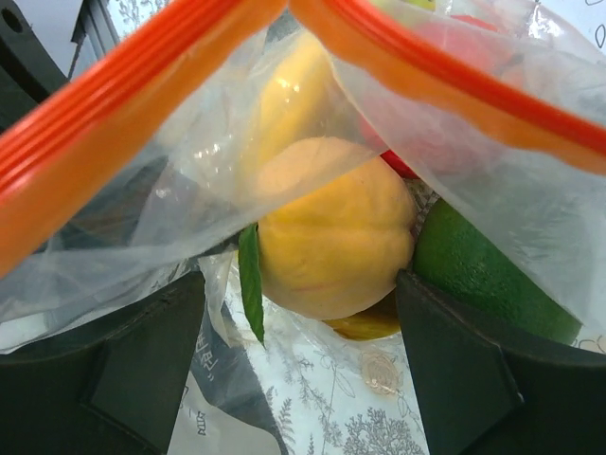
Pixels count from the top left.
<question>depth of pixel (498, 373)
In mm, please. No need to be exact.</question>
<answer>Approximately 71 mm</answer>
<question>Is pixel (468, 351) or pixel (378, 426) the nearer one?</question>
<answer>Pixel (468, 351)</answer>
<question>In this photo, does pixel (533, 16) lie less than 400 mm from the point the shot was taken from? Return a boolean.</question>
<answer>True</answer>
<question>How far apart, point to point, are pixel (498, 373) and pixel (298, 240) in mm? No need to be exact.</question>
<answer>Approximately 82 mm</answer>
